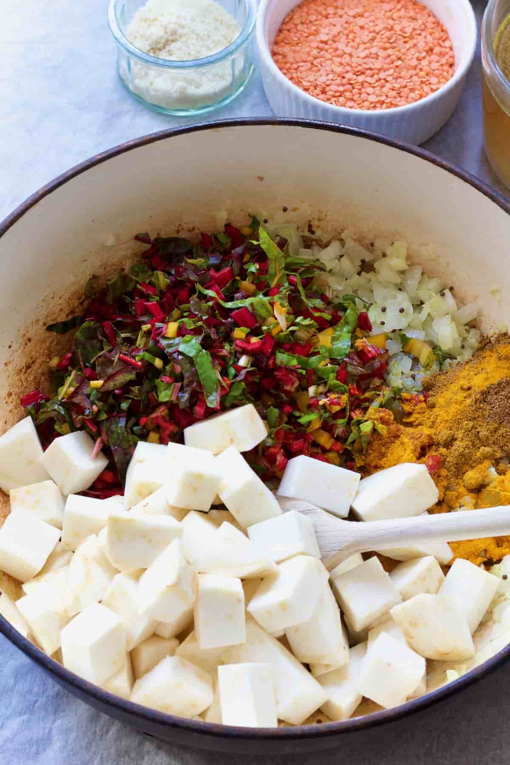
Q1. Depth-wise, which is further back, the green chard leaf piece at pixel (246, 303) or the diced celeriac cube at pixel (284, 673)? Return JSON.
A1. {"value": "green chard leaf piece"}

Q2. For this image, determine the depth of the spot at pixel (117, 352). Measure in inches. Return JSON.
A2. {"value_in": 19.8}

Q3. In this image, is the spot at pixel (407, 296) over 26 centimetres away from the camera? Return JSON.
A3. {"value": true}

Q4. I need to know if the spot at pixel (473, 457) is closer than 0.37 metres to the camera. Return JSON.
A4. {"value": false}

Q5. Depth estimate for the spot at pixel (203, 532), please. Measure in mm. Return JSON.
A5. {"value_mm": 455}

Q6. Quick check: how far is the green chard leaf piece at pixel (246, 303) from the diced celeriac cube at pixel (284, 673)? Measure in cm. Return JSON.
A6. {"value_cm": 15.8}

